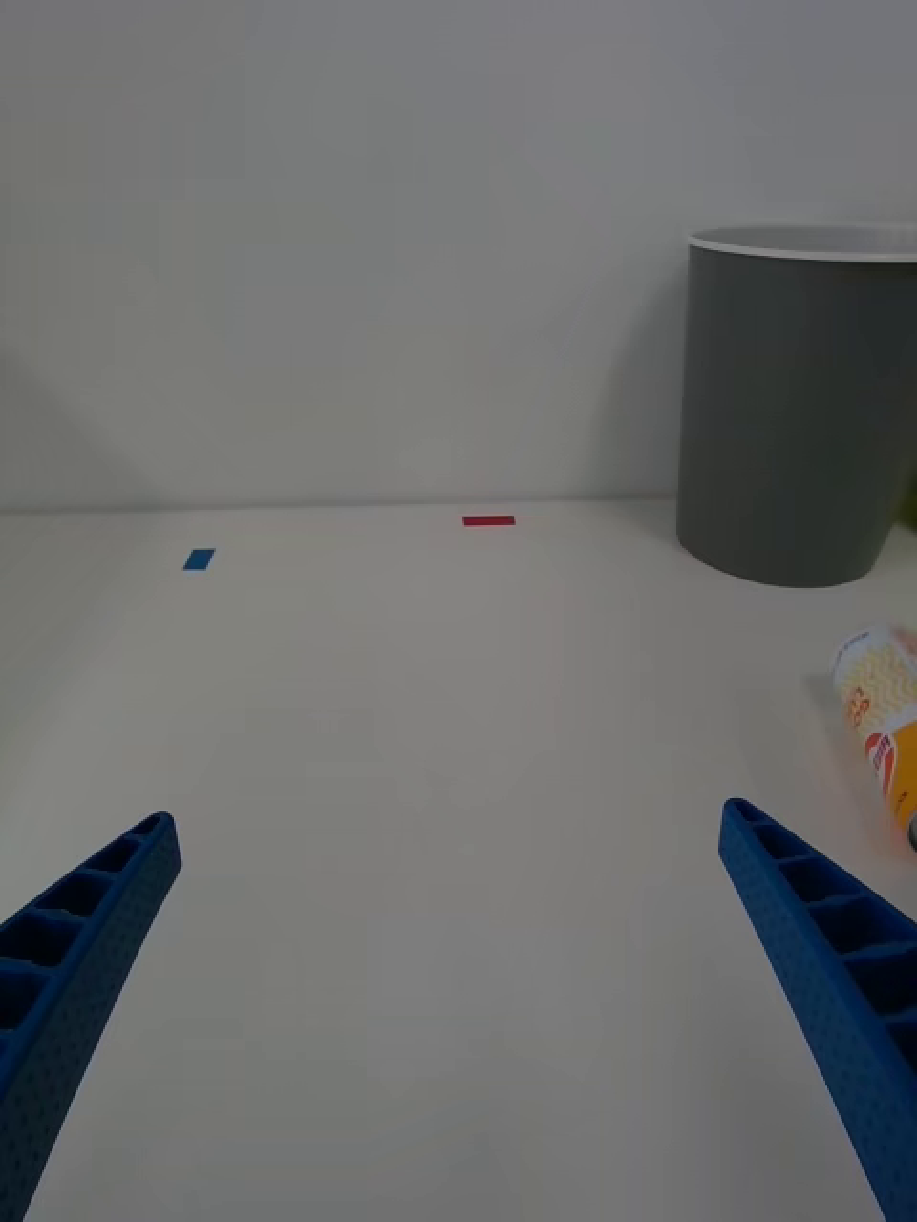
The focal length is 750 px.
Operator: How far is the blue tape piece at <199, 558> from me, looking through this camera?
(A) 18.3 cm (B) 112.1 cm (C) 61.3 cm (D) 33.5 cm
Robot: (C)
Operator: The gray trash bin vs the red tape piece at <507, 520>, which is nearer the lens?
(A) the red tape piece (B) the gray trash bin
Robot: (B)
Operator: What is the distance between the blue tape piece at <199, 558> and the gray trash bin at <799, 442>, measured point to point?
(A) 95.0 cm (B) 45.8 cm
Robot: (B)
